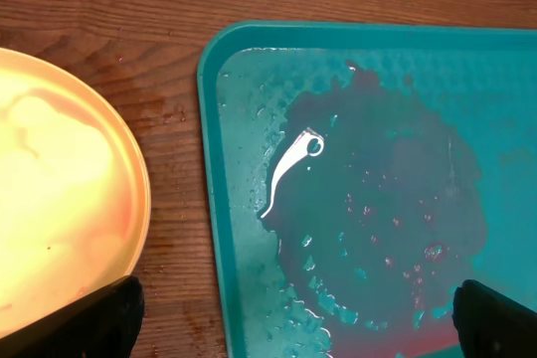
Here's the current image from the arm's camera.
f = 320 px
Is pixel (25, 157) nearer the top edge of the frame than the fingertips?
yes
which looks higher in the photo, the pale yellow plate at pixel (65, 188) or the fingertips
the pale yellow plate at pixel (65, 188)
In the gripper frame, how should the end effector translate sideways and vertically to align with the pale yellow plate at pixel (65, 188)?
left by 15.6 cm, down by 2.7 cm
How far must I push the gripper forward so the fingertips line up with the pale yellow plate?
11.9 cm
